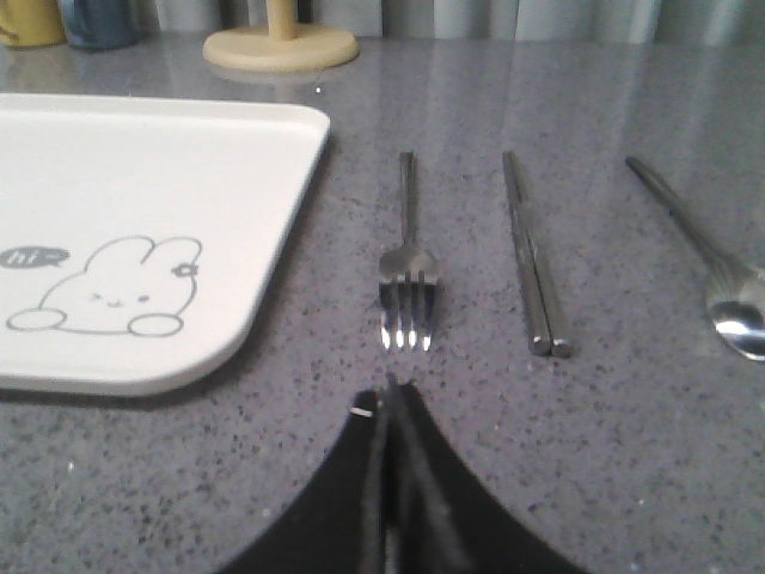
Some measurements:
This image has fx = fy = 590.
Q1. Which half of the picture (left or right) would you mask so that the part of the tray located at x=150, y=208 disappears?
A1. left

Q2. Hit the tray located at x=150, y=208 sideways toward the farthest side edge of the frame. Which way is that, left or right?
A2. right

